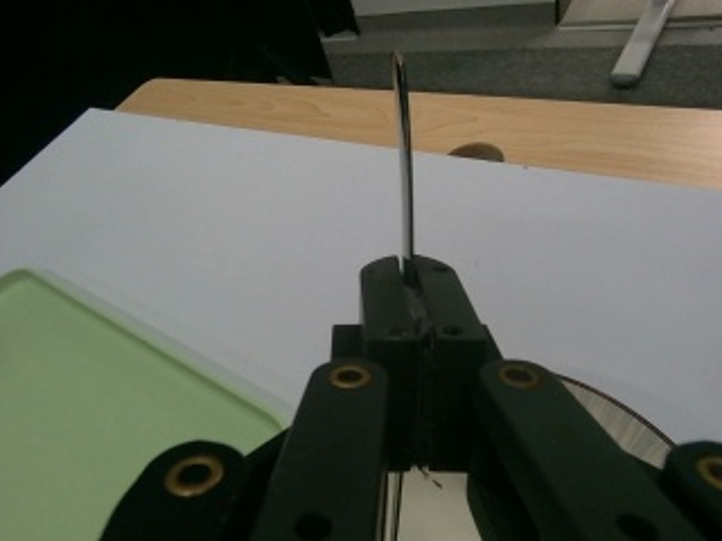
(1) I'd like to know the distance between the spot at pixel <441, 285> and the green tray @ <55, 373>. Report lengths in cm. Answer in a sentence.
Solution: The straight-line distance between the spot at pixel <441, 285> and the green tray @ <55, 373> is 36.2 cm.
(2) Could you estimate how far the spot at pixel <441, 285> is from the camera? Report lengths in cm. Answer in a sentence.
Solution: The distance between the lens and the spot at pixel <441, 285> is 10.2 cm.
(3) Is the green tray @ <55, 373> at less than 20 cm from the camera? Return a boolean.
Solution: false
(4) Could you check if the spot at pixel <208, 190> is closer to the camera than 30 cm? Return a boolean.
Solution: false
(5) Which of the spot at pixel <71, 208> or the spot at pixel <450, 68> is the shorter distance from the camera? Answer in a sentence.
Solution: The spot at pixel <71, 208> and the spot at pixel <450, 68> differ in depth, and the closer of them is the spot at pixel <71, 208>.
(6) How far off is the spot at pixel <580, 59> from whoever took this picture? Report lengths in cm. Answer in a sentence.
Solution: Measured from the camera, the spot at pixel <580, 59> is 140.0 cm away.
